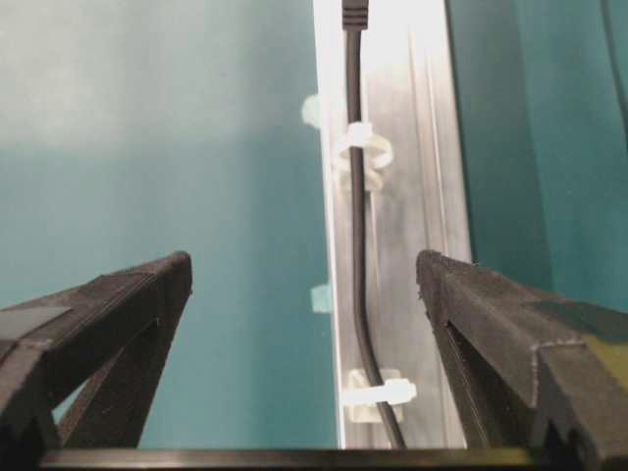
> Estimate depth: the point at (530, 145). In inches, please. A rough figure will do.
12
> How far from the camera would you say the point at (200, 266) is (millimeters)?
297
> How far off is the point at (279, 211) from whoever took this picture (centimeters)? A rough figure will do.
30
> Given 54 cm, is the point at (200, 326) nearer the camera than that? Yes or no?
yes
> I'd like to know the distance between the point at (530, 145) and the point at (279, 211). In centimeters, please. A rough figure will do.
13
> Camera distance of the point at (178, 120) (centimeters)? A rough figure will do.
31
